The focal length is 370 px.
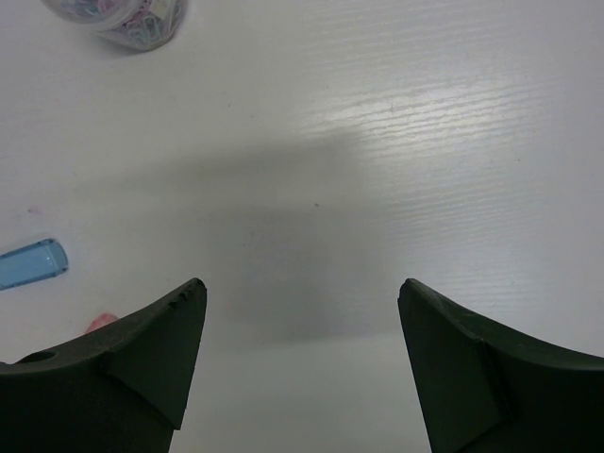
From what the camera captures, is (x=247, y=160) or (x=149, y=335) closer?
(x=149, y=335)

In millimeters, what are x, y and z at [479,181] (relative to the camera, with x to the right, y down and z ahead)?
(108, -29, 227)

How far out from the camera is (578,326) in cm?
24.0

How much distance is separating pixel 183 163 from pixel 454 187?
0.569 feet

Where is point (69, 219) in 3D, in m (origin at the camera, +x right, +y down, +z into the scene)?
(-0.164, -0.007, 0.257)

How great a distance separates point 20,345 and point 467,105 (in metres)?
0.361

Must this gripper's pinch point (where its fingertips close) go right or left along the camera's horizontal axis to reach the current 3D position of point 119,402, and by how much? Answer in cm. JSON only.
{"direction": "left", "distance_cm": 3.8}

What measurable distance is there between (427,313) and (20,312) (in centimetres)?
30.2

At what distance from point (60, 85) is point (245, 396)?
24.9 centimetres

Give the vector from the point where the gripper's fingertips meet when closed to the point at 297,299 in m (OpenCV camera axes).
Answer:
(-0.003, 0.025, 0.106)

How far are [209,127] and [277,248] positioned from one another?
8.9 cm

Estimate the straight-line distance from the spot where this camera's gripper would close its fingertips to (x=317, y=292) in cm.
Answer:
10.6

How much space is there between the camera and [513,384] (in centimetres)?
6.7

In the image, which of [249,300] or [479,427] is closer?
[479,427]

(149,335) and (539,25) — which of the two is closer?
(149,335)

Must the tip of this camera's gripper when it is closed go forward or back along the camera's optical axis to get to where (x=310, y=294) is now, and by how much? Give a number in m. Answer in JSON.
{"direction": "forward", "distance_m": 0.104}

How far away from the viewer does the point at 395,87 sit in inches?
8.69

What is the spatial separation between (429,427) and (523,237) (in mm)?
165

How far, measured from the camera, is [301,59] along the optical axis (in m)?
0.222

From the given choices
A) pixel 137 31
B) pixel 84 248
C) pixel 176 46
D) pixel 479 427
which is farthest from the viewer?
pixel 84 248

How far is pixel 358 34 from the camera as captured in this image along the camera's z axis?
0.710ft

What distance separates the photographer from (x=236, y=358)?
0.269m

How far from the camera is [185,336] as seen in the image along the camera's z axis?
0.122 m

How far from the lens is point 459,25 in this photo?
21.1 cm

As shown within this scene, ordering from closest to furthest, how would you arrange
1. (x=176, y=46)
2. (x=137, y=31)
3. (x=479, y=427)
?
(x=479, y=427) < (x=137, y=31) < (x=176, y=46)

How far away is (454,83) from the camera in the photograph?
217 millimetres

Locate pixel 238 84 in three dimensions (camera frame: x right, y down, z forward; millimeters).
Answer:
(-41, -89, 228)
